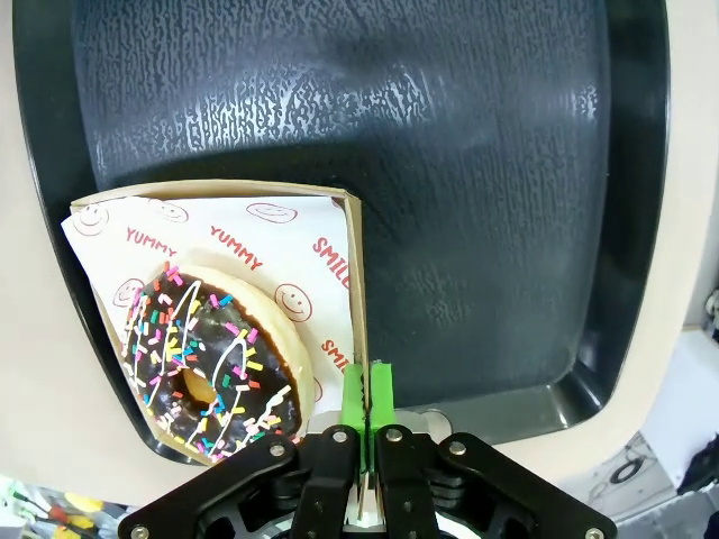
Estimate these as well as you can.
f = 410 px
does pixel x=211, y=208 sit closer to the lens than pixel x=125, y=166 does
Yes
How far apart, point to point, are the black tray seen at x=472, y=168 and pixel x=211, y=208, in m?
0.111
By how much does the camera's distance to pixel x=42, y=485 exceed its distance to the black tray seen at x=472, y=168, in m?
0.123
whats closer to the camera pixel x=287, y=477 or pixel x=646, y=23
pixel x=287, y=477
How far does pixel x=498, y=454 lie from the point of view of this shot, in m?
0.091
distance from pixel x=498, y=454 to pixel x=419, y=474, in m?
0.022
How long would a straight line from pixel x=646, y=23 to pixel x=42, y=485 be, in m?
0.601
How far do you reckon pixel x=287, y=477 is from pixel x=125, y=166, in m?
0.153
